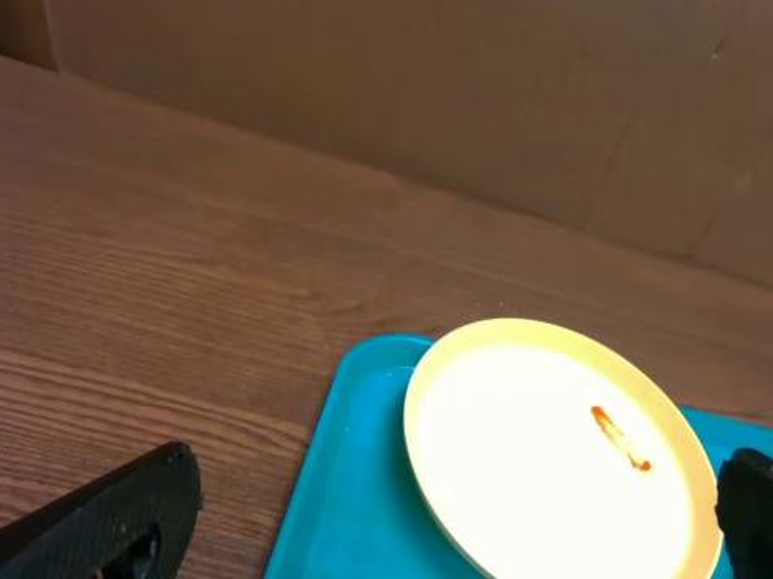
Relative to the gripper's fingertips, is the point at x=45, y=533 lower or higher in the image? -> Lower.
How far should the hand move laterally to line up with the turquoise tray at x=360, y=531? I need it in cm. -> 4.6 centimeters to the left.
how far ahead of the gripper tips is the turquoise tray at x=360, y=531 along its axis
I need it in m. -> Approx. 0.104 meters.
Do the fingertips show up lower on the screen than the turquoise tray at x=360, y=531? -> No.
